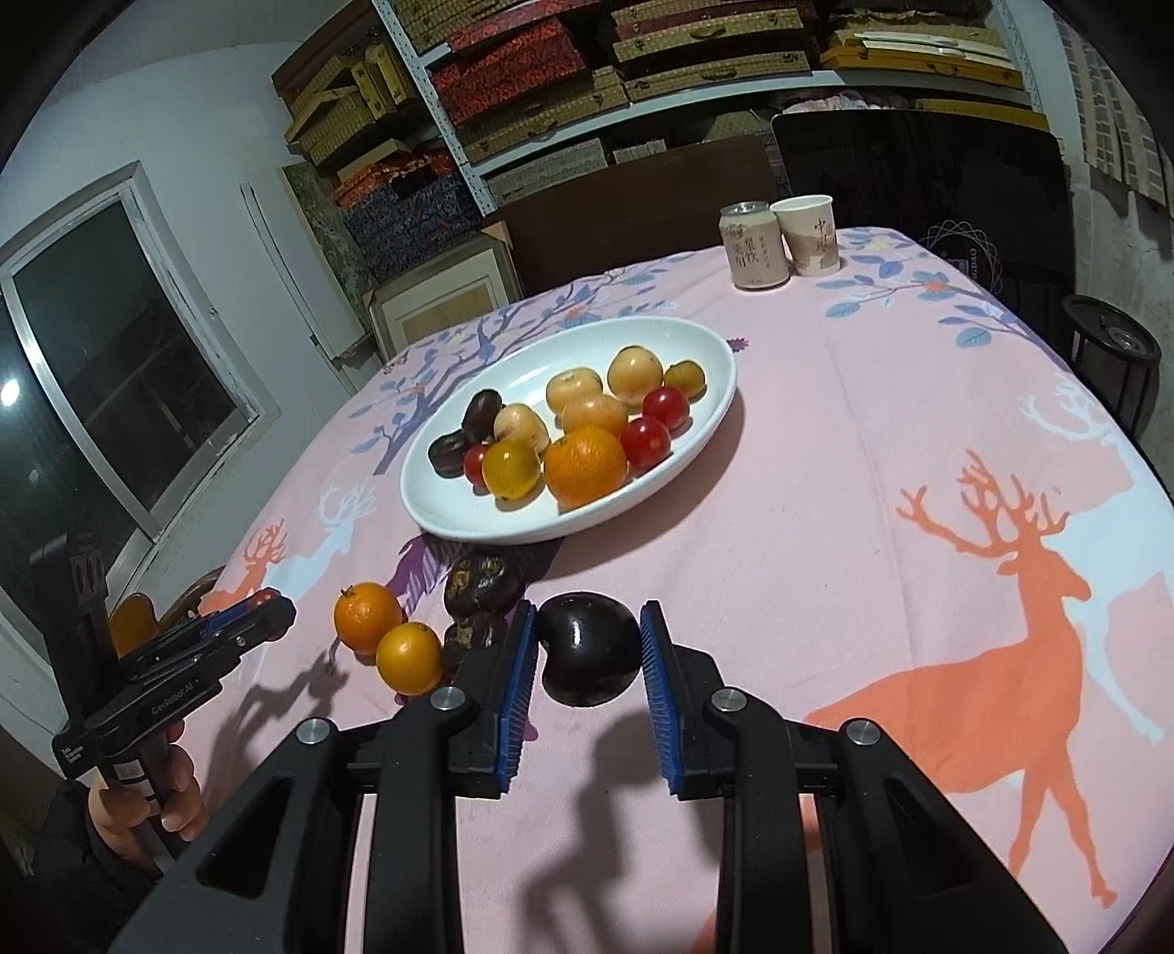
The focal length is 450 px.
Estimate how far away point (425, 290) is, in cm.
138.6
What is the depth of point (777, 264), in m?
0.399
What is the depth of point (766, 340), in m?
0.345
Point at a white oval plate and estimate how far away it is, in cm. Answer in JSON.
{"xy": [446, 508], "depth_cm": 30.6}
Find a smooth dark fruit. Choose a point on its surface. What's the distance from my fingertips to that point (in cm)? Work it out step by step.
Where the fingertips would meet: pixel (594, 624), depth: about 12.9 cm
Smooth dark fruit: pixel (478, 419), depth: about 30.9 cm
Ahead = object depth - fingertip depth = 30.9 - 12.9 = 18.0 cm
Right of the fingertips: about -8.0 cm
Down from the fingertips: about -9.4 cm
Total distance = sqrt(ahead^2 + right^2 + down^2) = sqrt(18.0^2 + (-8.0)^2 + (-9.4)^2) = 21.8 cm
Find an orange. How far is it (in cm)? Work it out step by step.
Position in the image: (585, 465)
Edges: (547, 484), (622, 446)
Span in pixels = sqrt((622 - 547)^2 + (484 - 446)^2) = 84 px
Physical span: about 4.5 cm
Distance from the camera = focal length * physical span / span in pixels = 450 * 4.5 / 84 = 24.1 cm
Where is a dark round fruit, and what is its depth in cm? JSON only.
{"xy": [588, 634], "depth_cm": 11.2}
